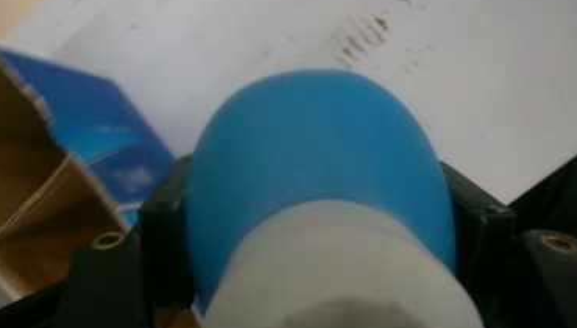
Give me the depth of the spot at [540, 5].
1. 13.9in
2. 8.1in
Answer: 1
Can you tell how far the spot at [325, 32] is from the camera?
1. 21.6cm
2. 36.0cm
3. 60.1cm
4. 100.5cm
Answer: 2
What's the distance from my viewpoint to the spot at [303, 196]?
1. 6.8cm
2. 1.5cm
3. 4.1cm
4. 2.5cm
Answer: 1
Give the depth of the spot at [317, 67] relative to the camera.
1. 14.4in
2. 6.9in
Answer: 1
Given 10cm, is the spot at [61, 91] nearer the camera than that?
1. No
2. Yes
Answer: 1
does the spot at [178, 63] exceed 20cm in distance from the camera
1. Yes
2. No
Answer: 1
